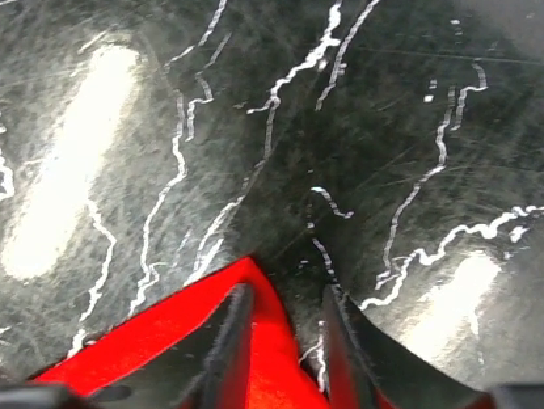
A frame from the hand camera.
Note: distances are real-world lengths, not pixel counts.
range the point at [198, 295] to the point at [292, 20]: 3.2 inches.
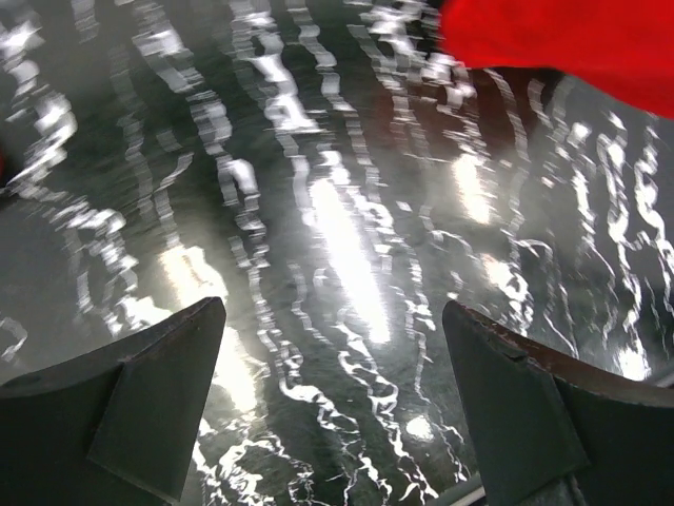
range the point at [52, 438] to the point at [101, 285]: 10.6 inches.
